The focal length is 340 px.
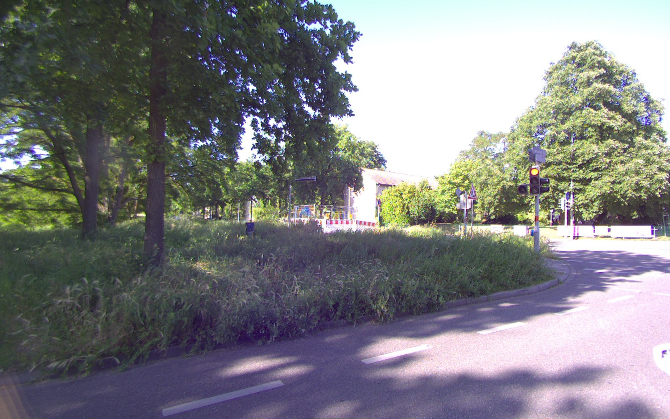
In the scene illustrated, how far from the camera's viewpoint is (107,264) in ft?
18.7

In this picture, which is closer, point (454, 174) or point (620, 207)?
point (620, 207)

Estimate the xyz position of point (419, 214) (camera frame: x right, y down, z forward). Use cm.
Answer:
(1096, 30, 4603)

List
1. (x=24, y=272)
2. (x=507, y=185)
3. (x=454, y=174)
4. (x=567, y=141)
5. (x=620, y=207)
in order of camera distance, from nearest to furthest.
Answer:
(x=24, y=272), (x=620, y=207), (x=567, y=141), (x=507, y=185), (x=454, y=174)

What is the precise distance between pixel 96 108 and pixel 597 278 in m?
13.4

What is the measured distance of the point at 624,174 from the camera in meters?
25.2

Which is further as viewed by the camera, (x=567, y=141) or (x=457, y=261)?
(x=567, y=141)

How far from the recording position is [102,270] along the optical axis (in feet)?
17.3

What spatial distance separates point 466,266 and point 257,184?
34641 mm

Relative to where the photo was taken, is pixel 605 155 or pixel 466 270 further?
pixel 605 155

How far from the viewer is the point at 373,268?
6.79m

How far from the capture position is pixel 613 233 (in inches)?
1085

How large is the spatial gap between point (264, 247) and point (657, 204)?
33.1 meters

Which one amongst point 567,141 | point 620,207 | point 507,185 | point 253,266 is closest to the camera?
point 253,266

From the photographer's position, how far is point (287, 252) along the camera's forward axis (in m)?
6.59

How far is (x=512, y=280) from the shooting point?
7510 mm

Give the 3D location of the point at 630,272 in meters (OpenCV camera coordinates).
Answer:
(8.19, 1.63, 9.62)

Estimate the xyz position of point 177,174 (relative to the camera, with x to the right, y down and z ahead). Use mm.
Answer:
(-15149, -3365, 32399)

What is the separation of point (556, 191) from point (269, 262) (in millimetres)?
30645

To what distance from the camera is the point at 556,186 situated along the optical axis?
1143 inches

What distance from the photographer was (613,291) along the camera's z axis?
7177mm

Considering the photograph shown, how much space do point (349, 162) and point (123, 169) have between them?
59.3 feet

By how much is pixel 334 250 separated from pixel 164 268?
13.4ft
